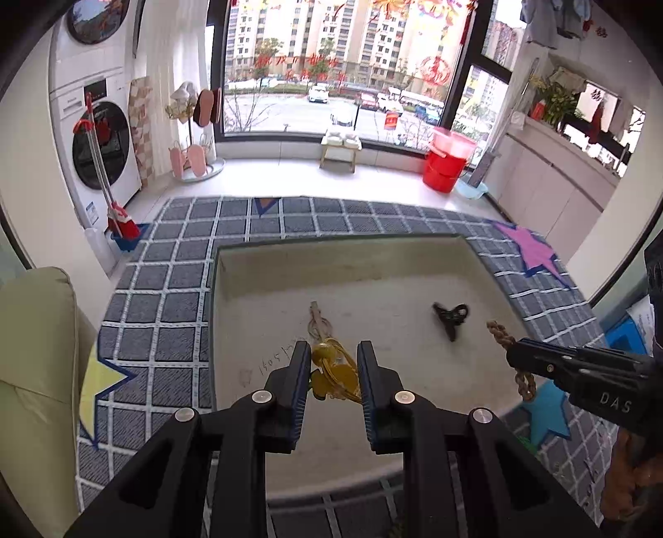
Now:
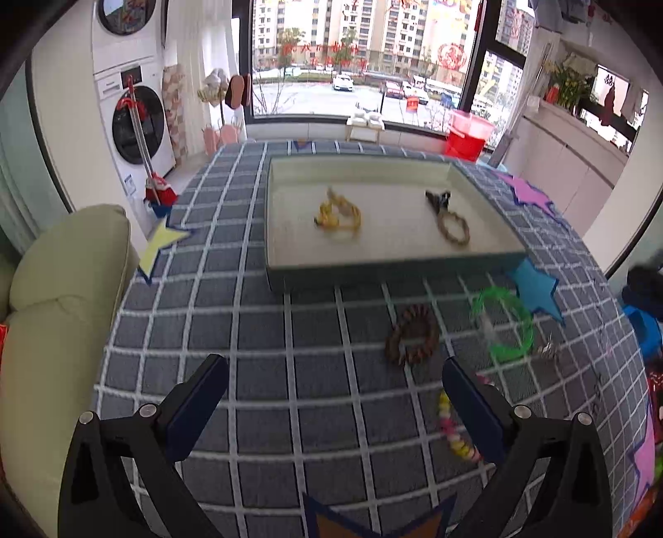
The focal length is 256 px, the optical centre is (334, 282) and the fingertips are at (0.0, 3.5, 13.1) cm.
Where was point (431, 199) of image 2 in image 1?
[442, 316]
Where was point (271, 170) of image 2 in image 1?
[219, 268]
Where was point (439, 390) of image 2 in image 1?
out of view
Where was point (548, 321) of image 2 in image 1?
[555, 445]
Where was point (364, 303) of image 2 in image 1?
[358, 498]
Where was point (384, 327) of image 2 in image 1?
[380, 525]
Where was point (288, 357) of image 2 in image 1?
out of view
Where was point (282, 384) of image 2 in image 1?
out of view
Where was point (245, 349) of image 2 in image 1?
out of view
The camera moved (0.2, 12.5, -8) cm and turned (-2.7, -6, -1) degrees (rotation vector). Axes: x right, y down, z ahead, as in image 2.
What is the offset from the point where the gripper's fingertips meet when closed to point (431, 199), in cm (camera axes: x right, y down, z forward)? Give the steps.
Match in image 1: (442, 316)
Lens distortion: too large to triangulate
Depth by eye: about 30.6 cm
Right of the camera: about 12.9 cm
Down from the camera: about -10.9 cm
Offset = (right, down, depth) - fingertips = (12.9, -10.9, 30.6) - (0.0, 3.5, 13.1) = (12.9, -14.4, 17.5) cm
Between the fingers? no
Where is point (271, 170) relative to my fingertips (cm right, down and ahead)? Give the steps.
Match in image 1: (219, 268)
Lens distortion: too large to triangulate
Depth by eye: about 29.9 cm
Right of the camera: about -8.1 cm
Down from the camera: about -14.4 cm
Offset = (right, down, depth) - fingertips = (-8.1, -14.4, 29.9) - (0.0, 3.5, 13.1) = (-8.1, -17.9, 16.8) cm
Between the fingers? no
